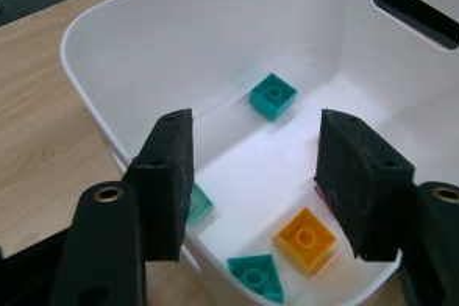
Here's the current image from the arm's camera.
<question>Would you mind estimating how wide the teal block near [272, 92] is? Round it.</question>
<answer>~3 centimeters</answer>
